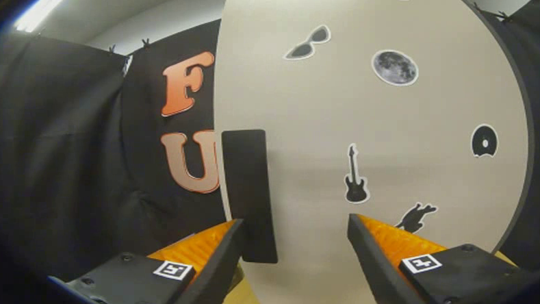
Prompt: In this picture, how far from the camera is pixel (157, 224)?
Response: 1089 mm

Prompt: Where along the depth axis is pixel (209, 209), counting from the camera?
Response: 963 mm

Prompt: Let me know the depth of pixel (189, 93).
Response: 949 mm

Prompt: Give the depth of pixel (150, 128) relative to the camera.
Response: 1054 mm

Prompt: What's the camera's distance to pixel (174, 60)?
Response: 987 mm

